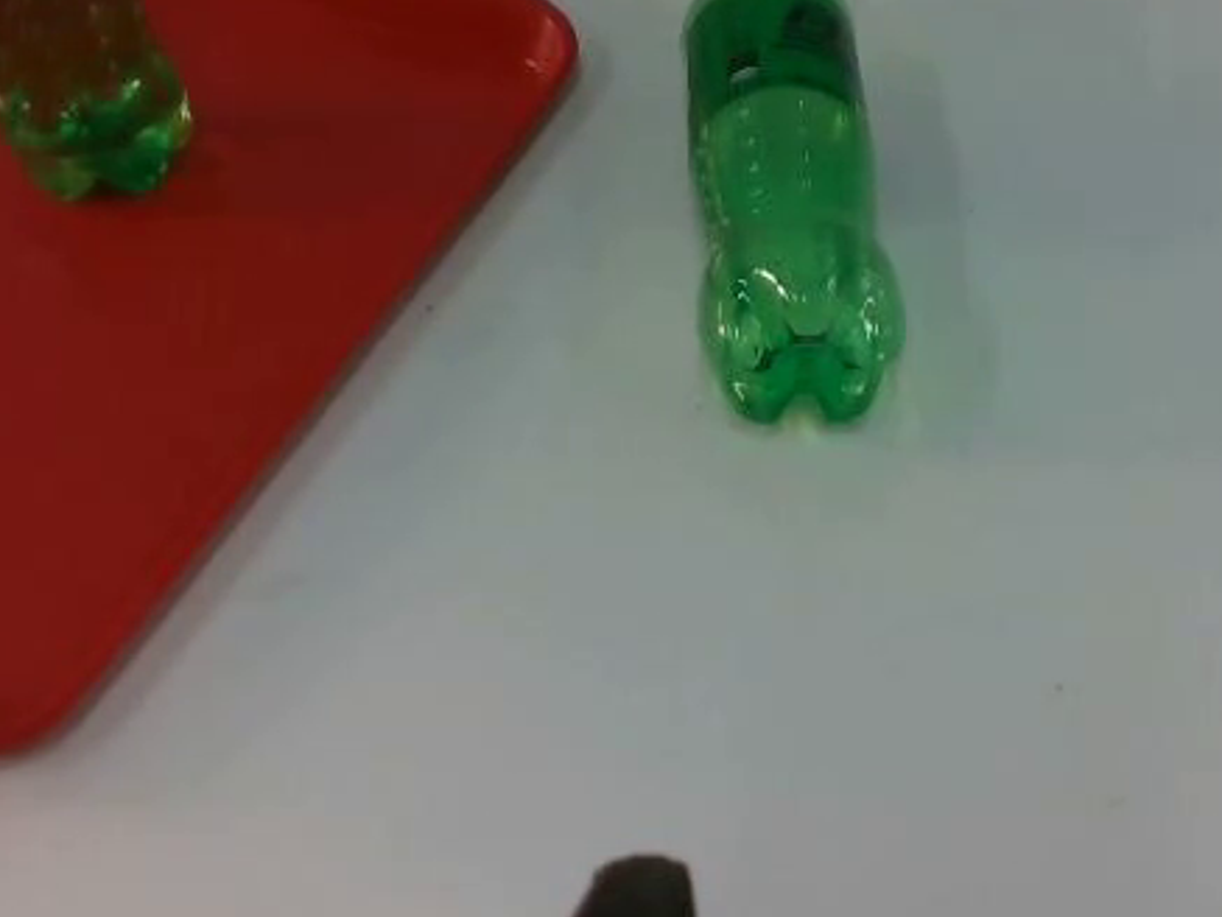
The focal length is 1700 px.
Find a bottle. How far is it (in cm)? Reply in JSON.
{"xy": [801, 317], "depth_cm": 47.8}
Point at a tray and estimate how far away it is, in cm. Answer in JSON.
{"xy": [96, 367], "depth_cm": 54.1}
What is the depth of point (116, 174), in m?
0.585
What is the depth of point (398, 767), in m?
0.442
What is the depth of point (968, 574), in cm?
47.4
